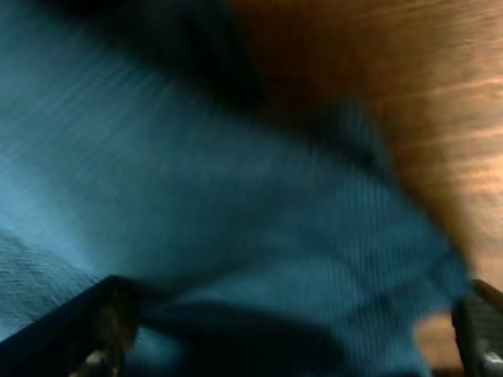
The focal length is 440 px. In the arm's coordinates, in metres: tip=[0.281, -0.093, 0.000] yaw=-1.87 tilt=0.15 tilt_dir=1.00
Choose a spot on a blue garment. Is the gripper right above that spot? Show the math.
Blue garment: pixel (75, 169)
Going straight down, the gripper lands at: (298, 281)
Gap right in the picture ≈ -0.046 m
Gap up in the picture ≈ 0.028 m
Picture right, in the arm's axes = (cos(yaw), sin(yaw)) = (cos(-1.87), sin(-1.87)) = (-0.295, -0.956)
Picture up, in the arm's axes = (-sin(yaw), cos(yaw)) = (0.956, -0.295)
Move = gap right · picture right + gap up · picture up = -0.046 · (-0.295, -0.956) + 0.028 · (0.956, -0.295) = (0.040, 0.036) m
Goal = tip + move = (0.281, -0.093) + (0.040, 0.036) = (0.321, -0.057) m
Distance to move = √(0.040² + 0.036²) = 0.054 m
Lined up (within 0.02 m)? 0.054 ≥ 0.02, so no
